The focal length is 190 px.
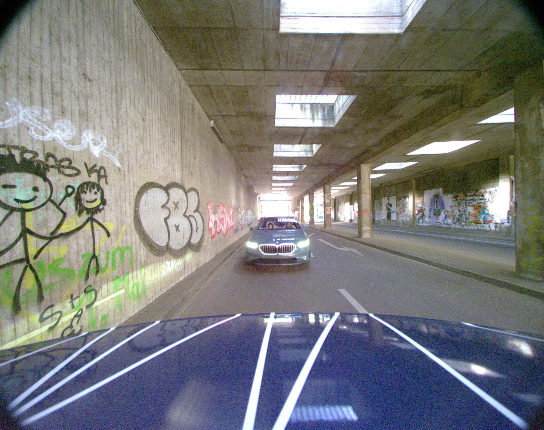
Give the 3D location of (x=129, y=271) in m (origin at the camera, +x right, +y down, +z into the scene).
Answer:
(-2.15, 0.81, 2.86)

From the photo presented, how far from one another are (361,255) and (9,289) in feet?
26.5

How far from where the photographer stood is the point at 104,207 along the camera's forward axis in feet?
8.08

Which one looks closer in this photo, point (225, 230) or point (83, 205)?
point (83, 205)

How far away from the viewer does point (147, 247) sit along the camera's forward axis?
3269 mm

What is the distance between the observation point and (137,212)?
10.0 feet

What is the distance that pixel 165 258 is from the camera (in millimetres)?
3808

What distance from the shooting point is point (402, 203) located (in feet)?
64.0

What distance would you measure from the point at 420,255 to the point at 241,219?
1032cm

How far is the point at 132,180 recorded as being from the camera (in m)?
2.97

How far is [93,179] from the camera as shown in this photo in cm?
232

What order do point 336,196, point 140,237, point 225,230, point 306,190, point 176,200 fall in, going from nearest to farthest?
point 140,237
point 176,200
point 225,230
point 306,190
point 336,196

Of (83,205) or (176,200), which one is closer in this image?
(83,205)

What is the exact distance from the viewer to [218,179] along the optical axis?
7.77 m

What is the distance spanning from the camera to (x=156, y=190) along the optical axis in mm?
3576

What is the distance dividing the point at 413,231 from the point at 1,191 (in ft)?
66.7

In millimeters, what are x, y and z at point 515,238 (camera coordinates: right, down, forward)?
(4878, 435, 3839)

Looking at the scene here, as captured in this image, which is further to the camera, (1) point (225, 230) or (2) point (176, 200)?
(1) point (225, 230)

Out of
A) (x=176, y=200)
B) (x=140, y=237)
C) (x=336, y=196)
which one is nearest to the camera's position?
(x=140, y=237)

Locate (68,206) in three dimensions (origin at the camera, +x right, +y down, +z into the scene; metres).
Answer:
(-2.15, -0.11, 2.01)

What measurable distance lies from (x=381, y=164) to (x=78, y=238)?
14.7 meters

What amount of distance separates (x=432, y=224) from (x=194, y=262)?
61.5 ft

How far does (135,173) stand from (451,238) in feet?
52.1
